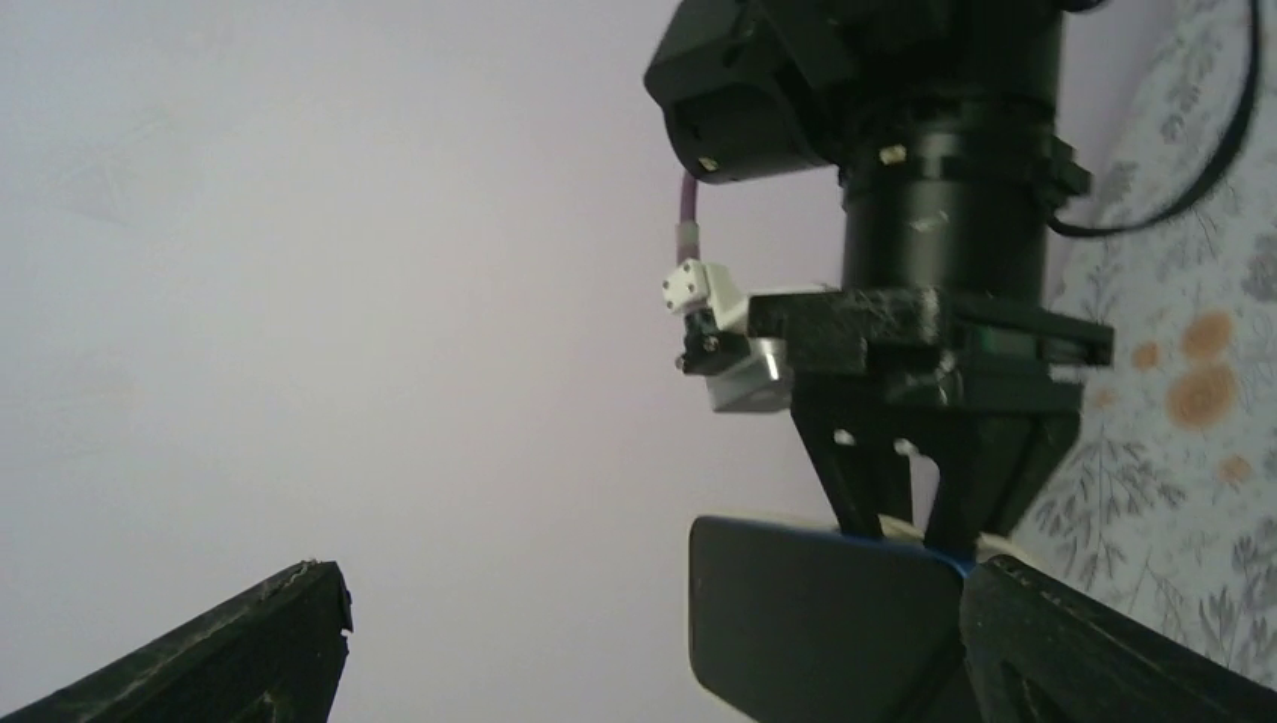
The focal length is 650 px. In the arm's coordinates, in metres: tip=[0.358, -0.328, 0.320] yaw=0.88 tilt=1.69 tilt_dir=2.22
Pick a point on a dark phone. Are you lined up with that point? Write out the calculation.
Dark phone: at (813, 618)
Spot straight below the gripper: below the picture
Gap right in the picture ~ -0.037 m
Gap up in the picture ~ 0.102 m
Picture right, in the arm's axes = (cos(yaw), sin(yaw)) = (cos(0.88), sin(0.88)) = (0.637, 0.771)
Picture up, in the arm's axes = (-sin(yaw), cos(yaw)) = (-0.771, 0.637)
Move = gap right * picture right + gap up * picture up = -0.037 * (0.637, 0.771) + 0.102 * (-0.771, 0.637) = (-0.102, 0.036) m
Target = tip + move = (0.358, -0.328) + (-0.102, 0.036) = (0.256, -0.292) m
Distance to move = sqrt((-0.102)**2 + 0.036**2) = 0.108 m
Lined up (within 0.02 m)? 0.108 >= 0.02, so no
